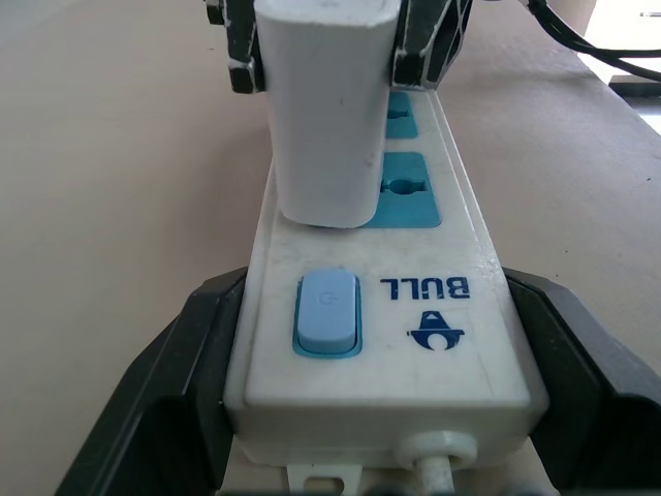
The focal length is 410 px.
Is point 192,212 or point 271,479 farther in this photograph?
point 192,212

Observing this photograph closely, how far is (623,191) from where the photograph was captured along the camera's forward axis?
0.531ft

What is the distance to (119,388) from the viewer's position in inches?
2.48

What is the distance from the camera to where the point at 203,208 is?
15.4 cm

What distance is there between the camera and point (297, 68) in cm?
6.9

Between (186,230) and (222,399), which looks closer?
(222,399)

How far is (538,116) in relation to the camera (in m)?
0.205

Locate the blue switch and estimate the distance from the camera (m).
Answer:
[325,313], 0.079 m

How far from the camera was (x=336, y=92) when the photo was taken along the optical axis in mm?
72

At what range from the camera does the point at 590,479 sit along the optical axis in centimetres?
6.6

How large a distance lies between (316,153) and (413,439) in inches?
2.31

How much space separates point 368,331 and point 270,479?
0.043 m

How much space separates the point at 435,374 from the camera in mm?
73

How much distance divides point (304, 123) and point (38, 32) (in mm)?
310

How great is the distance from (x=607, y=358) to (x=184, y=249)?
0.398ft

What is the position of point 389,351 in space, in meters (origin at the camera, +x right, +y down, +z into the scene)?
(0.011, 0.019, 0.077)

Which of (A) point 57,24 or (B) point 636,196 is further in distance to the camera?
(A) point 57,24

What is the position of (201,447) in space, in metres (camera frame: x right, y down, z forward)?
(-0.021, 0.032, 0.065)
